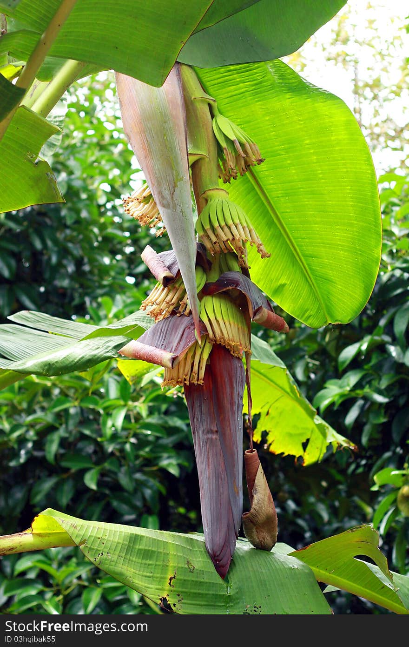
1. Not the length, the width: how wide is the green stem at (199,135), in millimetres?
46 mm
